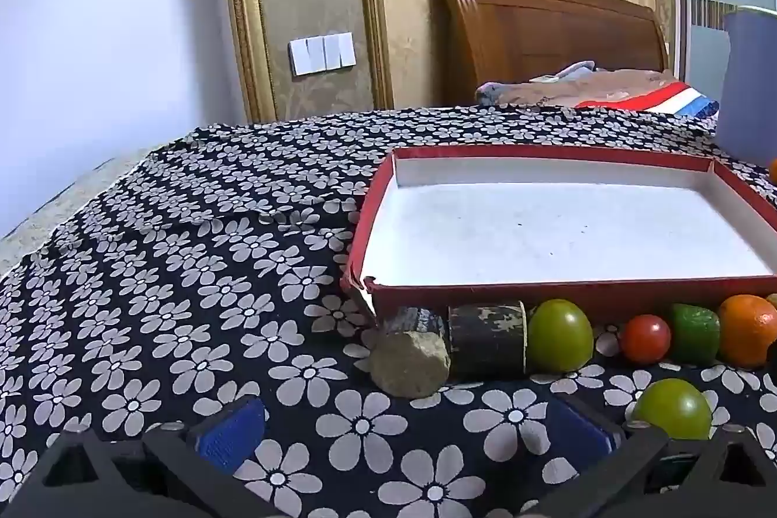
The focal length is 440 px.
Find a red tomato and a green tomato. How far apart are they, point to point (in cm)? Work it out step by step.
Red tomato: pixel (645, 335), depth ≈ 19.0 cm
Green tomato: pixel (558, 330), depth ≈ 19.1 cm
Gap in the image plane ≈ 4.8 cm
Depth gap = 19.1 − 19.0 = 0.1 cm
Straight-line distance = √(gap in the image plane² + depth gap²) = √(4.8² + 0.1²) = 4.8 cm
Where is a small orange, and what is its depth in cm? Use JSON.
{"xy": [749, 322], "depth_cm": 17.4}
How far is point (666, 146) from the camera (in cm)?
48.9
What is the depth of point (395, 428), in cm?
17.1
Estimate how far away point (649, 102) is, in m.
1.278
